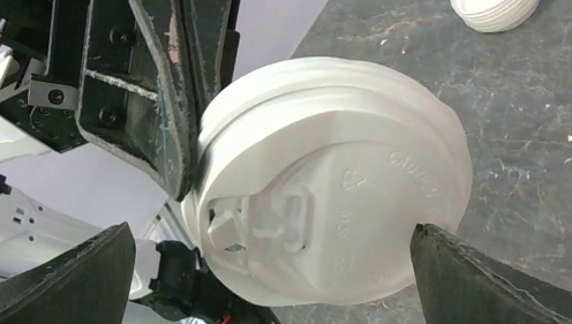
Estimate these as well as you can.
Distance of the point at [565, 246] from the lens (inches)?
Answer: 17.0
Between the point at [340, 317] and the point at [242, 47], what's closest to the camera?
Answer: point at [340, 317]
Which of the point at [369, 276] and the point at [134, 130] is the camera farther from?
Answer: point at [134, 130]
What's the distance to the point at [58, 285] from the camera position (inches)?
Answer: 3.8
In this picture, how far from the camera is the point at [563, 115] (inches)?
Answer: 19.0
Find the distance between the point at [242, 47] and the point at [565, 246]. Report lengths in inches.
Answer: 25.0
